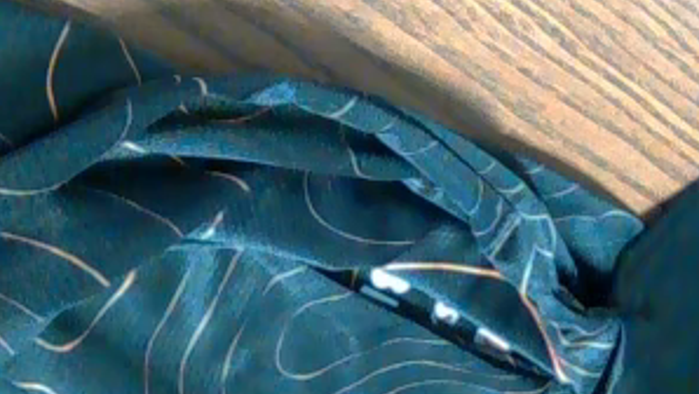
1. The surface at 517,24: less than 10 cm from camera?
no
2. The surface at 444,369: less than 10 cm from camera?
no
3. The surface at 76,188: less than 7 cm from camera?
no
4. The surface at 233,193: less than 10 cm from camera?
no
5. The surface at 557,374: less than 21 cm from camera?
no
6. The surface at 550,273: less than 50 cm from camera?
yes
